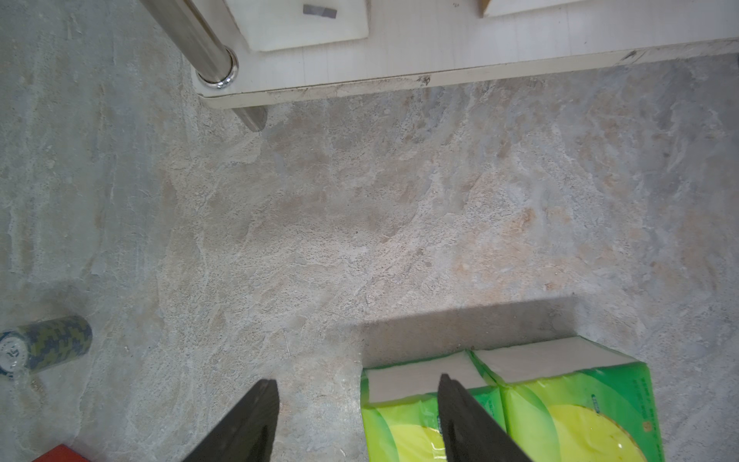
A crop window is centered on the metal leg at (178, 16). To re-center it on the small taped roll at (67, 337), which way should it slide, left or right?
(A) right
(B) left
(B)
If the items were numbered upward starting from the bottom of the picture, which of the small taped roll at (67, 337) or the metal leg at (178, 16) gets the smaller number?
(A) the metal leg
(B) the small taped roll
(B)
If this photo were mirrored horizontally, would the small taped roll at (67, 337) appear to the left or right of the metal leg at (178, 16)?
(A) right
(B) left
(A)
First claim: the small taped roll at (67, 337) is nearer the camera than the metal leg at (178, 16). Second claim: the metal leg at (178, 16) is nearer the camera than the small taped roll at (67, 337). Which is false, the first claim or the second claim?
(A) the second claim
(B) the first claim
(B)
